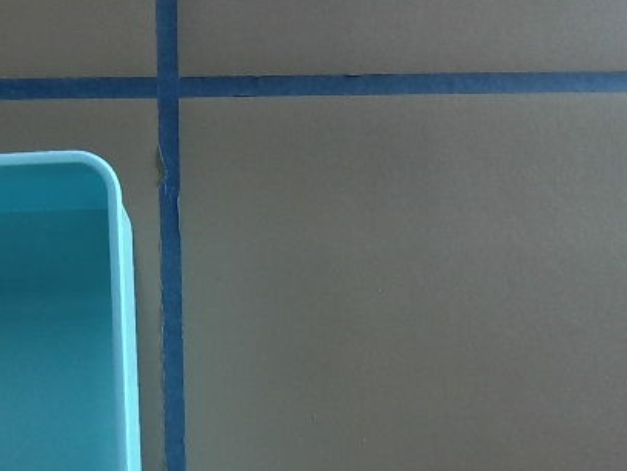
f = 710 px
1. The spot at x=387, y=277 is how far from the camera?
Roughly 35.2 centimeters.
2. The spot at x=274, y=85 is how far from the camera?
Roughly 34.9 centimeters.
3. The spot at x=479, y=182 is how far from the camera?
Roughly 36.0 centimeters.
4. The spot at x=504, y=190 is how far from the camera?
Roughly 36.1 centimeters.
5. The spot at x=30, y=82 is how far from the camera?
Roughly 33.4 centimeters.
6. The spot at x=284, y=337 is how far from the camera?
Roughly 34.5 centimeters.
